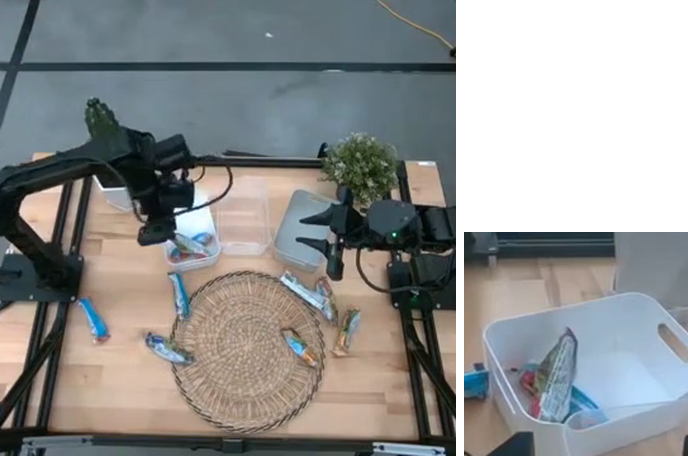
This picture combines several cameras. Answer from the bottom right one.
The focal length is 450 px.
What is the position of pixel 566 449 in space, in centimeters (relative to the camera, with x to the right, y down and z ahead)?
(-0.8, 9.1, 37.7)

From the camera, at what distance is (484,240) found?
667mm

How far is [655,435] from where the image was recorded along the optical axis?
462 mm

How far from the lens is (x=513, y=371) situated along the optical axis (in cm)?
47.7

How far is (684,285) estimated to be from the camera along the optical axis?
571mm

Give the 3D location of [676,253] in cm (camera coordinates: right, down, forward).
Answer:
(11.6, -10.3, 53.3)

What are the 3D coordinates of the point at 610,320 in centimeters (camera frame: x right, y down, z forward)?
(3.9, -2.6, 51.4)

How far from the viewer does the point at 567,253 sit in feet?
2.346

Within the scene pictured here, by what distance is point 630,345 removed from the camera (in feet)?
1.752

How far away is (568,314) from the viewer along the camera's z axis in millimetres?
480

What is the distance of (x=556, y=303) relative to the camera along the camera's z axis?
0.621m

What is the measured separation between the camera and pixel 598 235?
0.744 m
